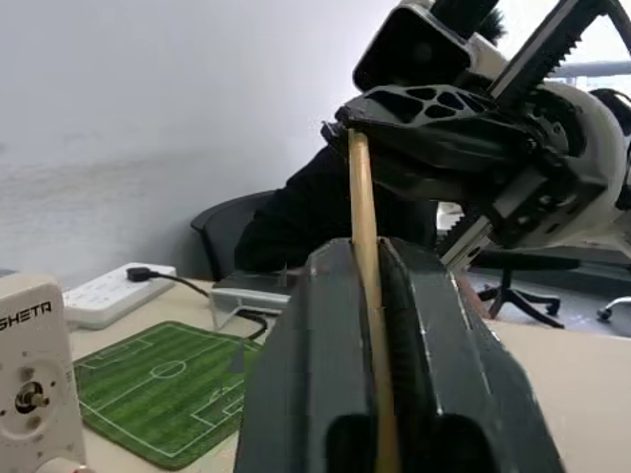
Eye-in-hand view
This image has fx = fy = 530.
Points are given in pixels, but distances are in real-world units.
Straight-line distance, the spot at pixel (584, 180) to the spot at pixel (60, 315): 9.9 inches.
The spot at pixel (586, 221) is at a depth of 8.3 inches.
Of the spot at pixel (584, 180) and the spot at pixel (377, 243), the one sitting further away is the spot at pixel (584, 180).
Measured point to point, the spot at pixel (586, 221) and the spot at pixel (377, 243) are 6.0 inches apart.
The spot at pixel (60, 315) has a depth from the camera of 10.9 inches.
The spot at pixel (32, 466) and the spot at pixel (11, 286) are 3.5 inches apart.
